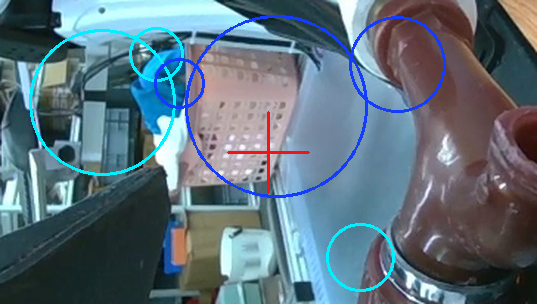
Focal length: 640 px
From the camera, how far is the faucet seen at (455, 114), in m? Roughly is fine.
0.11m
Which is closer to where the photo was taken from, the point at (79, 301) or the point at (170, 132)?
The point at (79, 301)
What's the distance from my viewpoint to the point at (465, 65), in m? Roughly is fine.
0.13m
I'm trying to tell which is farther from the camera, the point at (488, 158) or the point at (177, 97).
The point at (177, 97)
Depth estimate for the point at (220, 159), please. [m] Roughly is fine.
1.03m
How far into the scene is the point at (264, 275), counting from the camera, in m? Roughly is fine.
4.04m
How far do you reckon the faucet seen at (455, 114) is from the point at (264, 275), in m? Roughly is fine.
4.00m
